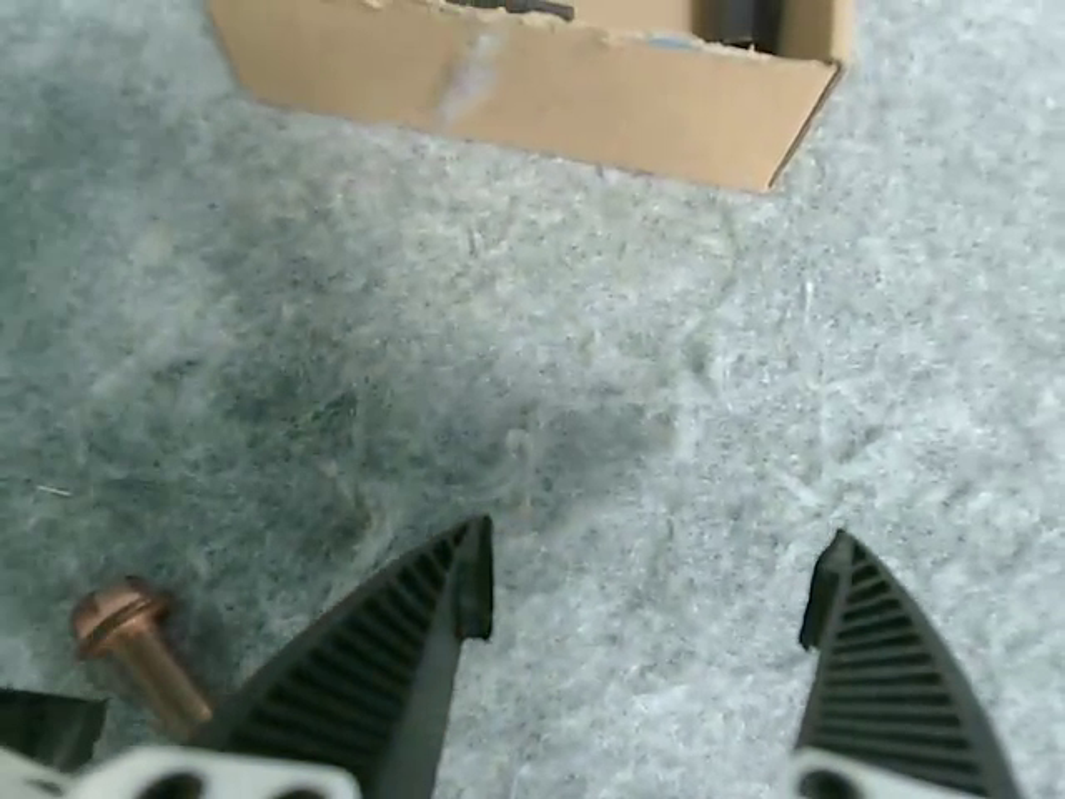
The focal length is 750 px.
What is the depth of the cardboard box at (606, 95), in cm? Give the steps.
True span ~ 15.0 cm
Opposite edges: (255, 95), (826, 95)
Span in pixels = 826 - 255 = 571 px
Depth = focal length * true span / span in pixels = 750 * 15.0 / 571 = 19.7 cm
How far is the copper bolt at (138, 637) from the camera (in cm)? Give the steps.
True span ~ 3.2 cm
Opposite edges: (88, 594), (204, 695)
Span in pixels = sqrt((204 - 88)**2 + (695 - 594)**2) = 154 px
Depth = focal length * true span / span in pixels = 750 * 3.2 / 154 = 15.6 cm
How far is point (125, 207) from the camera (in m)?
0.197
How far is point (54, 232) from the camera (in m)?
0.194
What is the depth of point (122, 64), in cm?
21.1
